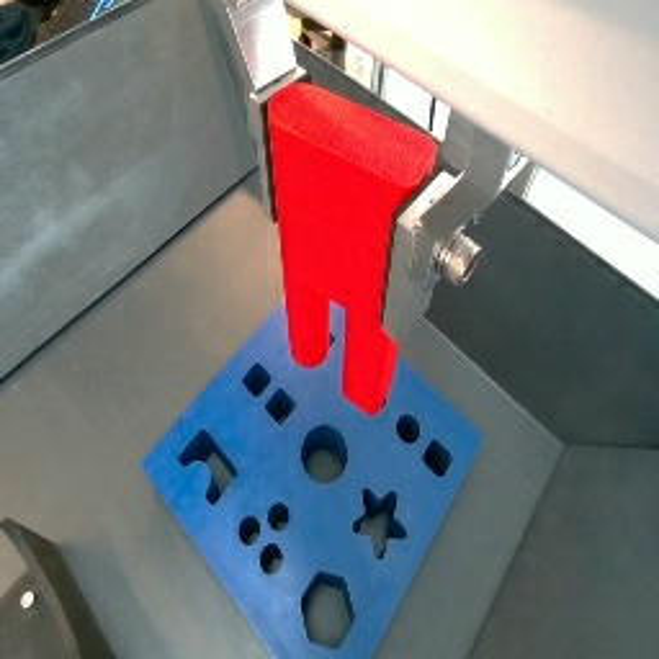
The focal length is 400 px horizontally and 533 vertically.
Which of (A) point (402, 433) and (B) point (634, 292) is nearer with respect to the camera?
(B) point (634, 292)

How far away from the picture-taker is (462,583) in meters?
0.374

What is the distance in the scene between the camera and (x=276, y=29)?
0.126 m

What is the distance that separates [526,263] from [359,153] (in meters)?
0.331

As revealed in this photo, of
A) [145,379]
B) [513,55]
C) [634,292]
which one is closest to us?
[513,55]

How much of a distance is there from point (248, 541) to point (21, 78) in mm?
454

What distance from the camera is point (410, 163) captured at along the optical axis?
4.35 inches

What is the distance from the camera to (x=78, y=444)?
1.391 feet

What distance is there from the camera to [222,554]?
0.335 meters

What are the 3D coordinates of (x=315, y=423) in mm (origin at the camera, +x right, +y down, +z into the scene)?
(-6, 68, 385)

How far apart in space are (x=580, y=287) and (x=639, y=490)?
0.143m

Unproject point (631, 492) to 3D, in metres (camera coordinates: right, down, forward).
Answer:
(0.275, 0.109, 0.353)

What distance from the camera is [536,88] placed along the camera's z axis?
0.216ft

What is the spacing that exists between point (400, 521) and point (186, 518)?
0.608 ft

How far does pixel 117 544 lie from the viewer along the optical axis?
38.3 cm

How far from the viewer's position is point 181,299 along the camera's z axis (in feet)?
1.653

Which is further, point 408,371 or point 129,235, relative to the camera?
point 129,235

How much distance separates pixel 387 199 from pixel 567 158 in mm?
51

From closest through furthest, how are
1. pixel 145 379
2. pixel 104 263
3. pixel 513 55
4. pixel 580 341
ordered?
pixel 513 55 < pixel 580 341 < pixel 145 379 < pixel 104 263

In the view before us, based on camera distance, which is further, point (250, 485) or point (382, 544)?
point (382, 544)

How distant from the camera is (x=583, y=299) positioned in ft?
1.184

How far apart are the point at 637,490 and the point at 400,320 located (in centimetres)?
35.3

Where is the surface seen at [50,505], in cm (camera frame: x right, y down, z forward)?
(-27.1, 13.2, 39.7)
